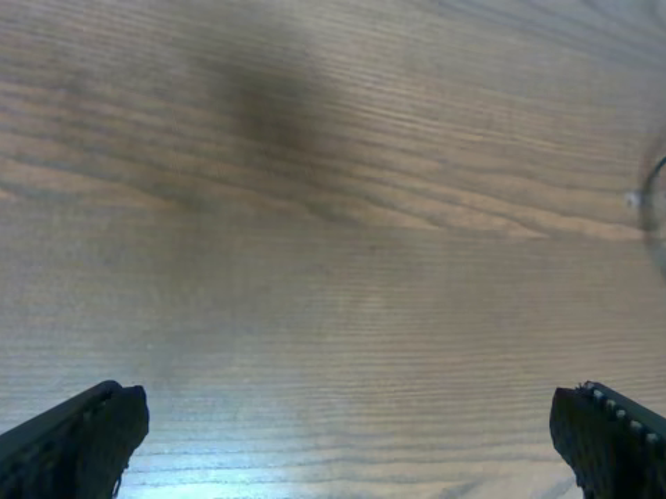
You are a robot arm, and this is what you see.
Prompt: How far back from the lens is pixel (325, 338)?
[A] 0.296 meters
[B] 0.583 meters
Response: A

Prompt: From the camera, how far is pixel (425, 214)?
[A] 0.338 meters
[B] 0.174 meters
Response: A

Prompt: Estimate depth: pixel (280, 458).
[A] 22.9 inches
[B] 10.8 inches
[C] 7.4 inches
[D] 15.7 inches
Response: B

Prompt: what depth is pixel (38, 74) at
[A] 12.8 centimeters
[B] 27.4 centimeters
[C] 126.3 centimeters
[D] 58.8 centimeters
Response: B

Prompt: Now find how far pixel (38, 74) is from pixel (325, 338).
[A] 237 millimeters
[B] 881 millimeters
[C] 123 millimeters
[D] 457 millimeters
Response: A

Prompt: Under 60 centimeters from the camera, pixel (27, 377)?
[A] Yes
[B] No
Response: A

